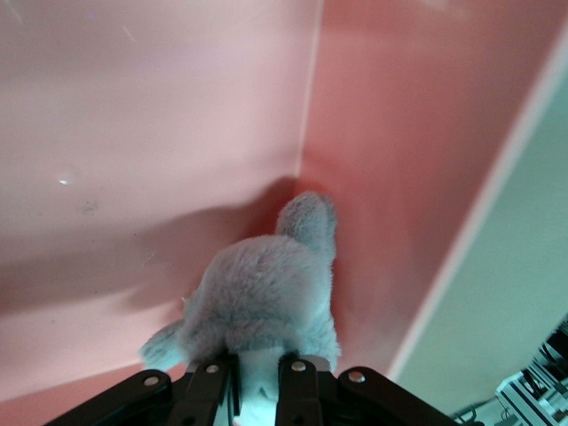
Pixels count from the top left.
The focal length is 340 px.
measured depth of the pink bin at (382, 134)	12.4 centimetres
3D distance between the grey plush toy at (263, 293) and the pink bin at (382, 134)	7.3 centimetres
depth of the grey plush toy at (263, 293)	12.9 centimetres
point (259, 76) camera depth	14.7 centimetres
